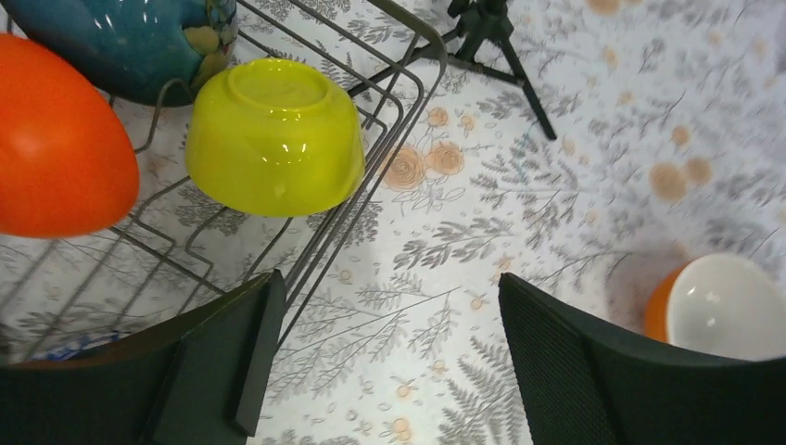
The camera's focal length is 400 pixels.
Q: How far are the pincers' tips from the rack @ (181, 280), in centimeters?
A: About 20.3 cm
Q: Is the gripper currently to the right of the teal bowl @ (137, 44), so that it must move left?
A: Yep
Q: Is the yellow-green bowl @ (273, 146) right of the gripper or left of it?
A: Left
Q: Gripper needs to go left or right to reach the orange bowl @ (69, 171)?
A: Left
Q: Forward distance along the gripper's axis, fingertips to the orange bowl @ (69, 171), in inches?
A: About 2.5 in
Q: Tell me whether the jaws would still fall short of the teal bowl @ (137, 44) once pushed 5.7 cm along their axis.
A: Yep
